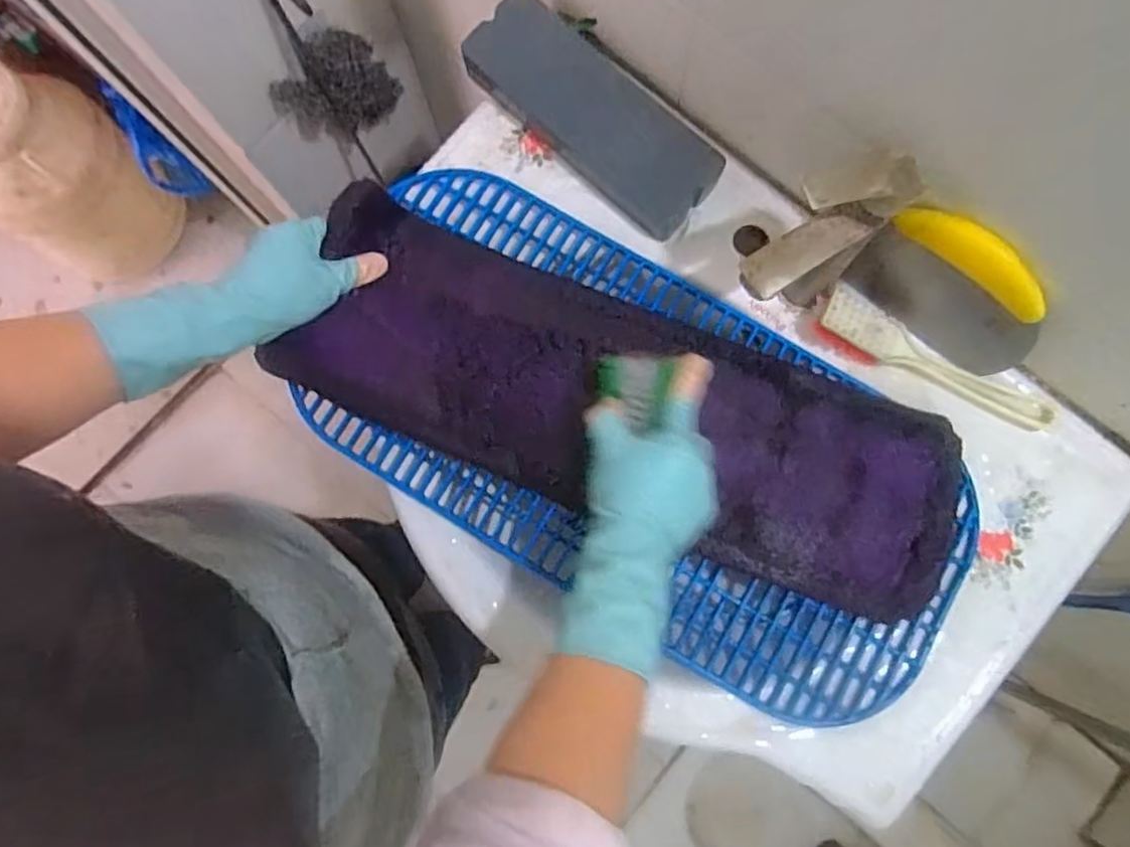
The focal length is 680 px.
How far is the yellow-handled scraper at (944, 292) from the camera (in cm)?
50.7
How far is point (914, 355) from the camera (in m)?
0.516
